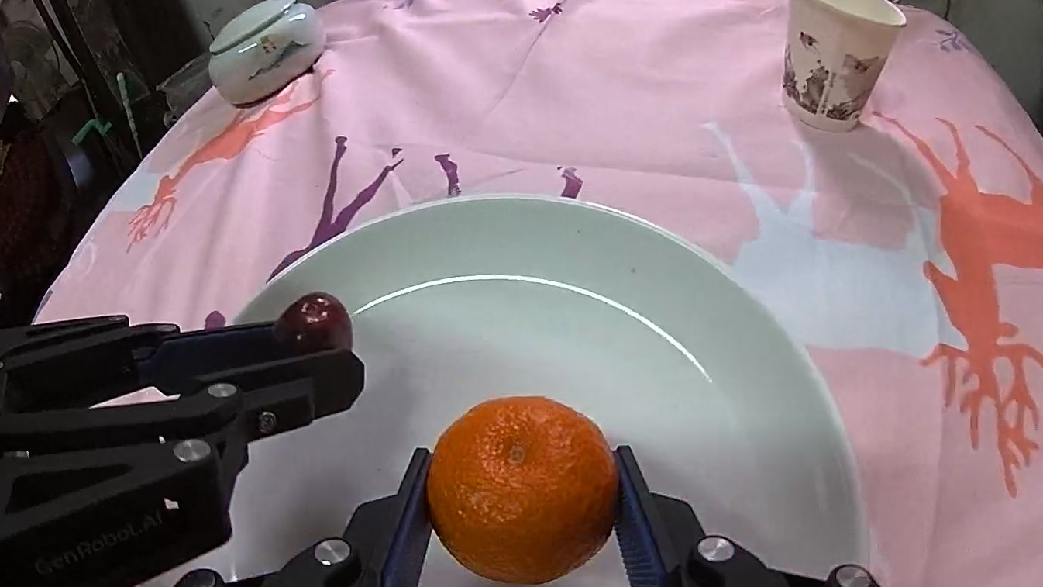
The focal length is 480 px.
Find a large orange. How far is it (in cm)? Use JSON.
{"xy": [521, 475], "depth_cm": 9.9}
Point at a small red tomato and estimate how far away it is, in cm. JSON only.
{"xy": [314, 321], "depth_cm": 12.8}
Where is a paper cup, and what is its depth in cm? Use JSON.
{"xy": [844, 31], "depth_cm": 16.0}
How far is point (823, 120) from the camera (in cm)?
21.4
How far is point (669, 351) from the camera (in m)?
0.158
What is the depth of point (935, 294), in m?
0.148
